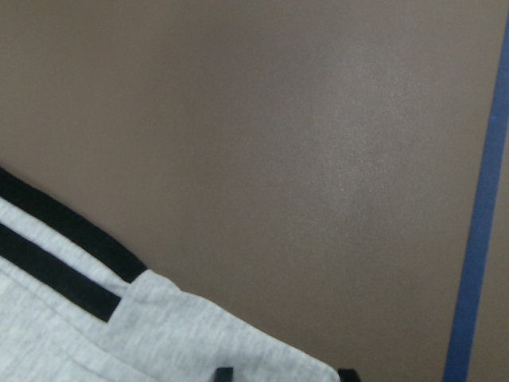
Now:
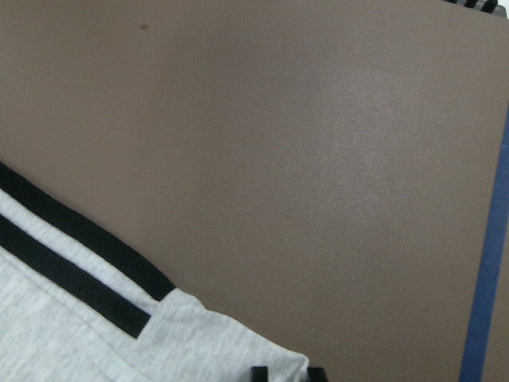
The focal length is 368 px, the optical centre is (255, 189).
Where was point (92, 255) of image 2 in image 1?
[57, 236]
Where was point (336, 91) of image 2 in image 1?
[317, 62]
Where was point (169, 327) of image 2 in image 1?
[142, 310]
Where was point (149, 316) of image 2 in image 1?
[119, 298]
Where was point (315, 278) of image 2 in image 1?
[294, 256]
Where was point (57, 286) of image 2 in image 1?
[19, 269]
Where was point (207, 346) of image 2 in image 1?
[179, 329]
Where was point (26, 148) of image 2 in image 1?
out of view
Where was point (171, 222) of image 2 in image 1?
[141, 200]
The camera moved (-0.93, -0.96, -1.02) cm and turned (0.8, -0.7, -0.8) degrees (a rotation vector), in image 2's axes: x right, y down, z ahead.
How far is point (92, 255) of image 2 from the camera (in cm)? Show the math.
In image 1: (57, 236)
Lens distortion: small
Corrected for the turn = (57, 236) rotated by (-0.8, 0.7, 0.8) degrees = (62, 238)
Parallax in x = 62 − 92 = -30 px
Pixels from centre = 62 − 255 = -193 px
Depth = (focal length × move right − pixels from centre × move ahead) ÷ parallax = (368 × (-0.93) − (-193) × (-1.02)) ÷ (-30) = (-342.24 − 196.86) ÷ (-30) = -539.1 ÷ (-30) = 18.0 cm
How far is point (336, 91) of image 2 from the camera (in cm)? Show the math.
In image 1: (317, 62)
Lens distortion: small
Corrected for the turn = (317, 62) rotated by (-0.8, 0.7, 0.8) degrees = (323, 68)
Parallax in y = 68 − 91 = -23 px
Pixels from centre = 68 − 189 = -121 px
Depth = (focal length × move down − pixels from centre × move ahead) ÷ parallax = (368 × (-0.96) − (-121) × (-1.02)) ÷ (-23) = (-353.28 − 123.42) ÷ (-23) = -476.7 ÷ (-23) = 20.7 cm
